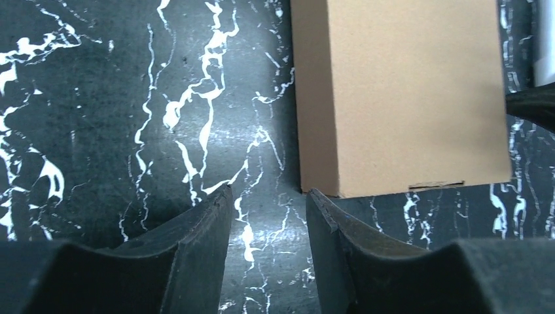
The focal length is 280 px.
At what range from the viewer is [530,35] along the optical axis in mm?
379

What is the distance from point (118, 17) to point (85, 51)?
35mm

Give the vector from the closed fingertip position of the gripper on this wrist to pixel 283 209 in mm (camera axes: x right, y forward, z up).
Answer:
(11, 91, -25)

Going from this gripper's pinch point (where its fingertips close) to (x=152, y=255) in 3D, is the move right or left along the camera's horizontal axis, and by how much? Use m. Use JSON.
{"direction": "left", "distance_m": 0.023}

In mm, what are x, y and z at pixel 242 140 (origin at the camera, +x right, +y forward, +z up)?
(-24, 231, 15)

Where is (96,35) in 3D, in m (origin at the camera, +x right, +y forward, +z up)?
(-0.125, 0.198, 0.088)

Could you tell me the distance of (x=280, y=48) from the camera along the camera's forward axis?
248mm

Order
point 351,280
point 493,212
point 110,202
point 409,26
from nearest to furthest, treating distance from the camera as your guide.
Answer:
1. point 351,280
2. point 110,202
3. point 409,26
4. point 493,212

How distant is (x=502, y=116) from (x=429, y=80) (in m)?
0.090

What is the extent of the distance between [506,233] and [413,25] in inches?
11.29

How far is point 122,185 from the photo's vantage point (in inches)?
7.83

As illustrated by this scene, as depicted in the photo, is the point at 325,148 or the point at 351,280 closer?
the point at 351,280

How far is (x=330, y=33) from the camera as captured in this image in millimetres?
194

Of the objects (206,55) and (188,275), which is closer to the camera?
(188,275)

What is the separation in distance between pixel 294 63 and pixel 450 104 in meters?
0.133

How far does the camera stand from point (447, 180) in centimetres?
22.2

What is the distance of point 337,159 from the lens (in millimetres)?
190

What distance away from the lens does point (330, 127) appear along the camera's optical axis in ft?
0.643

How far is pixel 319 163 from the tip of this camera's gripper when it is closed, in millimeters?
76

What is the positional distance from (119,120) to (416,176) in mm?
222

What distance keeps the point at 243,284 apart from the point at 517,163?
1.214 ft

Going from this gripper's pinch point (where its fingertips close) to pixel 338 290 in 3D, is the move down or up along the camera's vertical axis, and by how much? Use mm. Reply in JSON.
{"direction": "down", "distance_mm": 18}

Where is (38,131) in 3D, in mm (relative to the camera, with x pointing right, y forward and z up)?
(-154, 184, 18)

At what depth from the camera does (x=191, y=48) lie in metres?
0.221

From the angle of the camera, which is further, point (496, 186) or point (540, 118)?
point (496, 186)

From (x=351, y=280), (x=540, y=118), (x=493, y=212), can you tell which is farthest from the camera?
(x=493, y=212)

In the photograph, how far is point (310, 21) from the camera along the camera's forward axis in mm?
219
